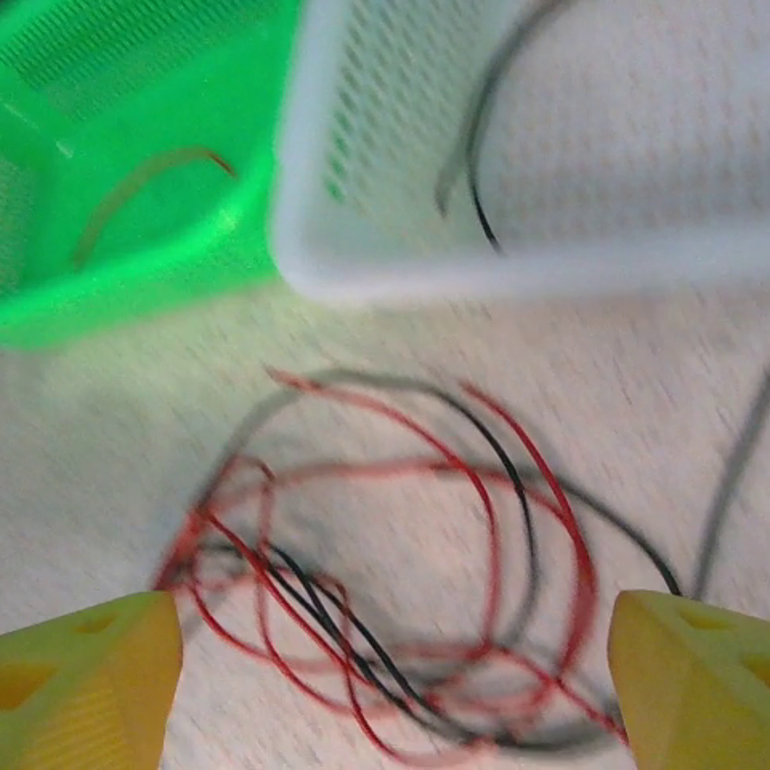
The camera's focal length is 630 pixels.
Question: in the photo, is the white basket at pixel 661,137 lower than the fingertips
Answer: No.

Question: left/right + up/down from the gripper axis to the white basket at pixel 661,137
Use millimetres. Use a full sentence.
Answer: The sideways and vertical offset from the gripper's axis to the white basket at pixel 661,137 is 117 mm right and 52 mm up.

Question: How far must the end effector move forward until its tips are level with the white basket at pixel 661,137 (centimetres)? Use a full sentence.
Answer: The gripper's remaining advance to be level with the white basket at pixel 661,137 is 22.2 cm.

